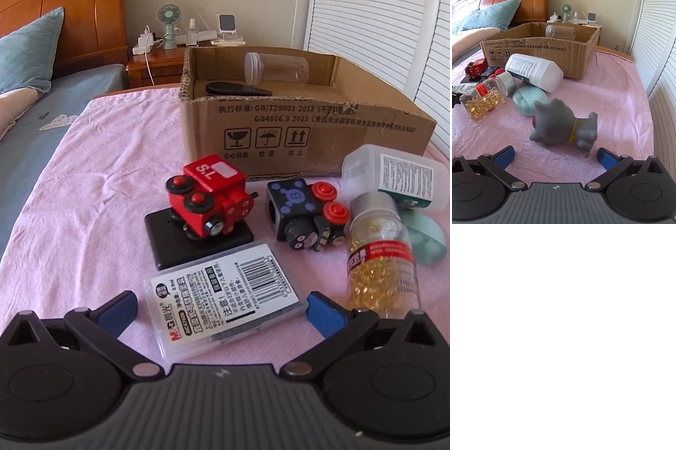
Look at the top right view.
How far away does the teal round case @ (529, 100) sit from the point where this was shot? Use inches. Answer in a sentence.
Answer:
The estimated depth of the teal round case @ (529, 100) from the camera is 6.9 in.
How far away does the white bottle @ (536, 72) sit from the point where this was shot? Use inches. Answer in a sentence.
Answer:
The estimated depth of the white bottle @ (536, 72) from the camera is 6.7 in.
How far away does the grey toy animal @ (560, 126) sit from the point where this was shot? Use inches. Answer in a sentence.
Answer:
The estimated depth of the grey toy animal @ (560, 126) from the camera is 4.9 in.
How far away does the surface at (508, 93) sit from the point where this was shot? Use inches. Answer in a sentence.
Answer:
The estimated depth of the surface at (508, 93) from the camera is 7.7 in.
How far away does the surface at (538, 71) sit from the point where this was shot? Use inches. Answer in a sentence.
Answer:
The estimated depth of the surface at (538, 71) from the camera is 6.7 in.
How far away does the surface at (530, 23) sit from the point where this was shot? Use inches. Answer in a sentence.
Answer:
The estimated depth of the surface at (530, 23) from the camera is 15.0 in.
